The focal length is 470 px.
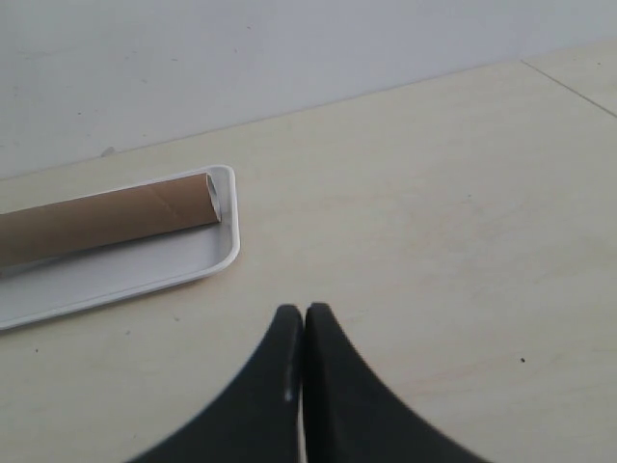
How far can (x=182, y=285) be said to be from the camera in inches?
16.82

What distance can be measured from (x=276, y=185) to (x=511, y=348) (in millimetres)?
308

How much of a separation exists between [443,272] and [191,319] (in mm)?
208

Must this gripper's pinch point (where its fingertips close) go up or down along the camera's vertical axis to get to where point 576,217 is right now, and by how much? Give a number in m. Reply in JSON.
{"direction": "up", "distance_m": 0.027}

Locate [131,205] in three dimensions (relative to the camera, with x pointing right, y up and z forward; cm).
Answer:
(-16.6, 0.6, 45.0)

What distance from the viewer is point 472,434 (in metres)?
0.273

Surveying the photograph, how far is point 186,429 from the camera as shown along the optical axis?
66mm

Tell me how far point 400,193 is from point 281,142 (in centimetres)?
21.0

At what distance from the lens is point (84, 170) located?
2.194 feet

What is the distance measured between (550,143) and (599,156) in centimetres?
4.9

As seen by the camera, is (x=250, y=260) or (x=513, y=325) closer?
(x=513, y=325)

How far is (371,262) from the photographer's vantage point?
0.404 meters

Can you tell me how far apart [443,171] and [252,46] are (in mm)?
310

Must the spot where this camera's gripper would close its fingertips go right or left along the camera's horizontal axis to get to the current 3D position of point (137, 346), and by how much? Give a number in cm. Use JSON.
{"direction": "left", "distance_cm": 13.3}

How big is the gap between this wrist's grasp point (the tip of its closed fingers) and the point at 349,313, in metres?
0.249

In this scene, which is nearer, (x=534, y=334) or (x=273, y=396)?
(x=273, y=396)

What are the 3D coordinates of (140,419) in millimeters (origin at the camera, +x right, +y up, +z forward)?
(-113, -140, 324)

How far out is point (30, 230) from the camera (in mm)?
445

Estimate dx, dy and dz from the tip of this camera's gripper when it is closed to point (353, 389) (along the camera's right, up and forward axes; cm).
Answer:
(0.8, 0.3, -4.1)

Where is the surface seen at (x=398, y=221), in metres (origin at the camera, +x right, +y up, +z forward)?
(0.086, -0.009, 0.445)

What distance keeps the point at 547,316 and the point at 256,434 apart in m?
0.317

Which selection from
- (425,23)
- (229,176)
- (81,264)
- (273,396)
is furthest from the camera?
(425,23)

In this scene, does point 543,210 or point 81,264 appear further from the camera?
point 81,264

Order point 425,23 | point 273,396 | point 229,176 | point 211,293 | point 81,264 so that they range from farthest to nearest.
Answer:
point 425,23 > point 229,176 > point 81,264 > point 211,293 > point 273,396

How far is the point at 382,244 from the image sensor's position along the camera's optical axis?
1.384 ft

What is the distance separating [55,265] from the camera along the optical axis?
0.484m

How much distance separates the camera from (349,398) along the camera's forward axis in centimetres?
7.6
